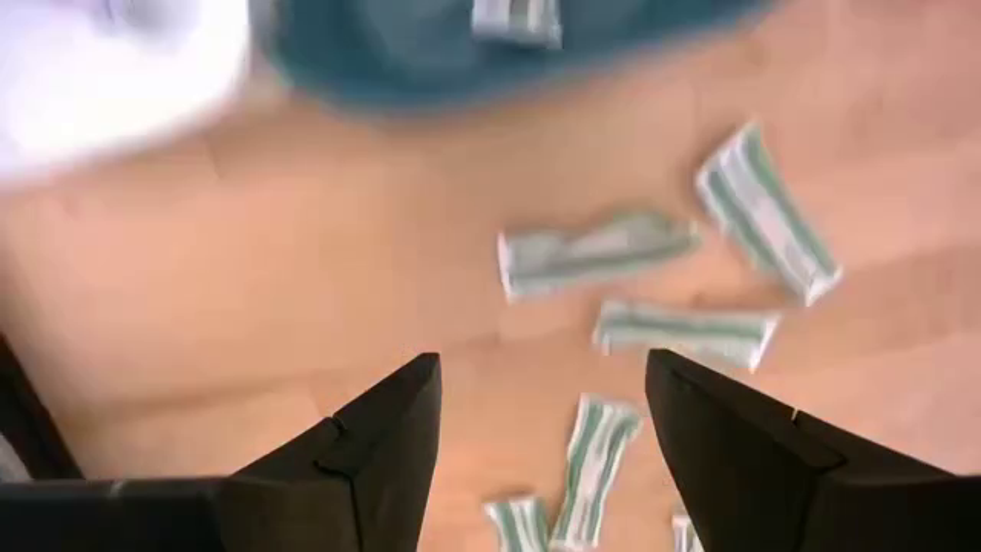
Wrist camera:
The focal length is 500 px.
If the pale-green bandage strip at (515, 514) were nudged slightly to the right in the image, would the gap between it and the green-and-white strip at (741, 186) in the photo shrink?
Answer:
yes
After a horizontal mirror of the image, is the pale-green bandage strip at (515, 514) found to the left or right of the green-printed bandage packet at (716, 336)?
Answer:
right
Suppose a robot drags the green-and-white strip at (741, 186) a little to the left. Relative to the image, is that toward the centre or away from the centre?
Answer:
toward the centre
